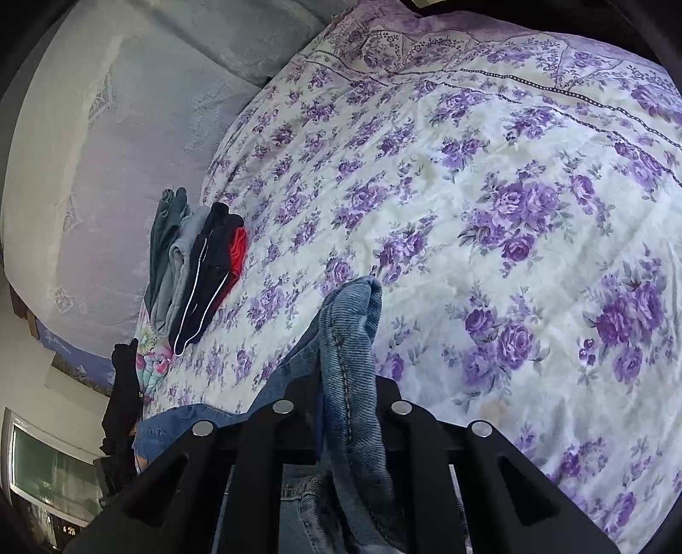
Input: Which is more close to camera, pixel 426,144 or pixel 561,297? Reply in plain English.
Output: Pretty sure it's pixel 561,297.
Input: Pixel 365,433 and pixel 161,365: which of them is farther from the lens? Reply in plain English.
Output: Pixel 161,365, it's more distant.
Input: Using depth, how far is pixel 303,389 from pixel 561,297? Round it. Reply in plain English.
Output: roughly 12 centimetres
Input: What is the depth value of pixel 177,175? Round it. Reply in plain English.
Output: Somewhere near 62 centimetres.
Input: From where the camera sits, does pixel 473,329 lie nearer than pixel 303,389? (yes/no)
Output: No
Input: Pixel 177,175 and pixel 161,365: distance? Round it. Reply in plain English.
Output: 55 centimetres or so.
Input: In the actual world, pixel 365,433 is how far from pixel 426,144? Round it. Reply in plain English.
Output: Around 24 centimetres.
